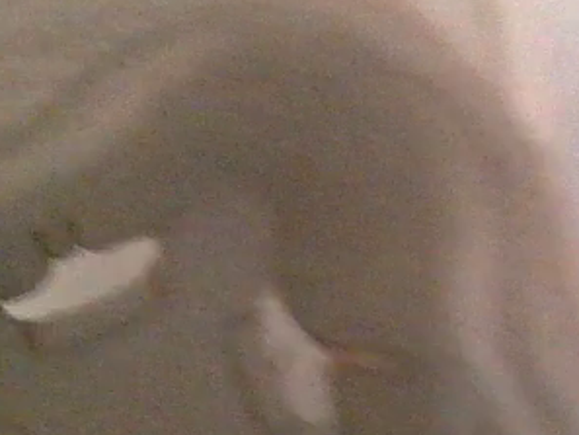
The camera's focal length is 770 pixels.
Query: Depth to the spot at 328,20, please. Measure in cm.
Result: 14.0
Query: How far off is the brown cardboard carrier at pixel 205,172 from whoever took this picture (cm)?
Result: 14.4
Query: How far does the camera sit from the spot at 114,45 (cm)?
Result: 13.8
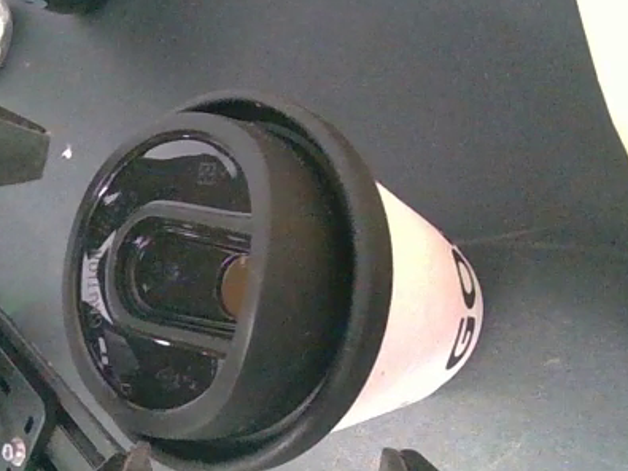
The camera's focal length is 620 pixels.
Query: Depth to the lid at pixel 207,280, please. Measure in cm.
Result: 13.1
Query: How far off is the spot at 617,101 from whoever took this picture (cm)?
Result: 15.4
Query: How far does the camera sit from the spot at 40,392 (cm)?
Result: 33.1
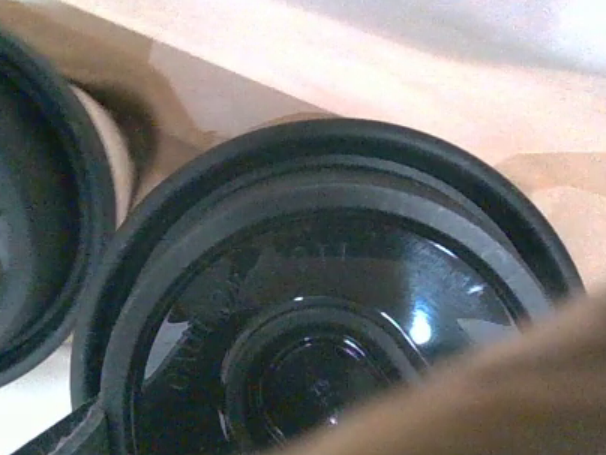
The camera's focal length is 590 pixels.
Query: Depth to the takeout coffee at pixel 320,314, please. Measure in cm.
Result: 8.9
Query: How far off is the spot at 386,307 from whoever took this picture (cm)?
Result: 9.0
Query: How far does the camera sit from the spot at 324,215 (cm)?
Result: 8.8
